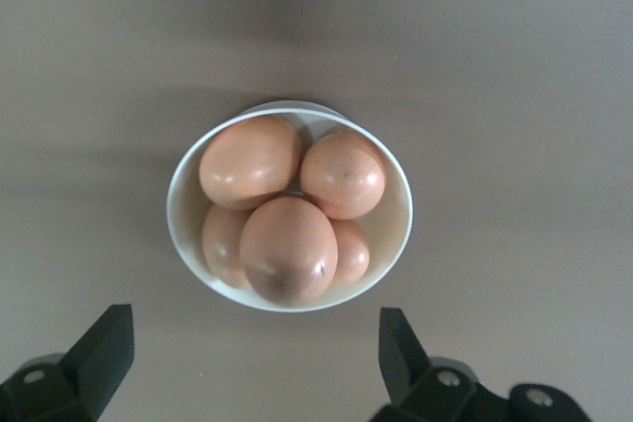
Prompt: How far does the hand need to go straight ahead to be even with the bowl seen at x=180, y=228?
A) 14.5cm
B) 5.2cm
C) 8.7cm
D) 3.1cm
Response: B

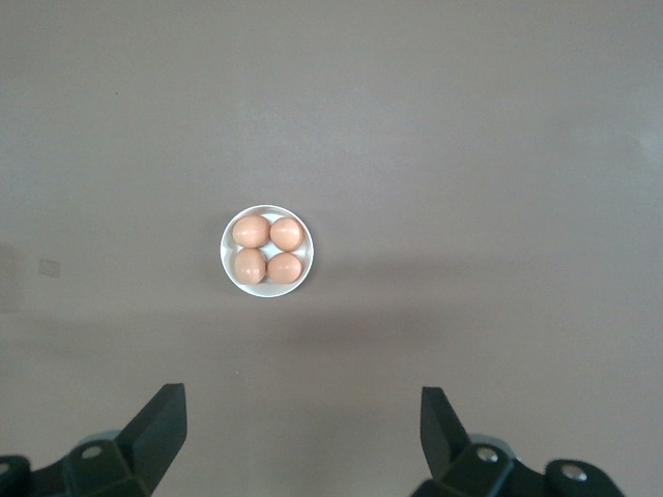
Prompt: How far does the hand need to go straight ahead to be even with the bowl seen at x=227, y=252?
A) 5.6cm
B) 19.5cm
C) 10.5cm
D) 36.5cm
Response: D

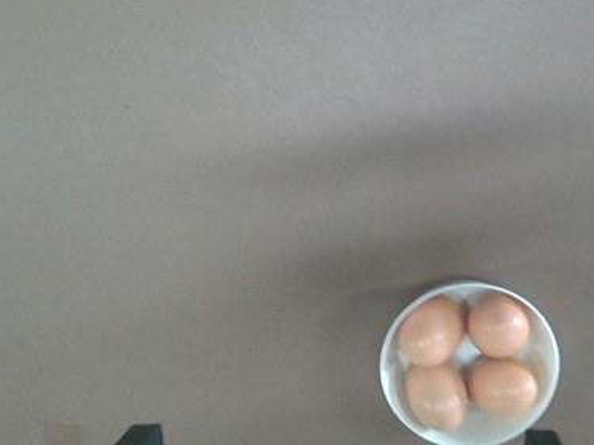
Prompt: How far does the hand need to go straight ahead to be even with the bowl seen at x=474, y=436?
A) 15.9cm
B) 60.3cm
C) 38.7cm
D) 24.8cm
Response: D

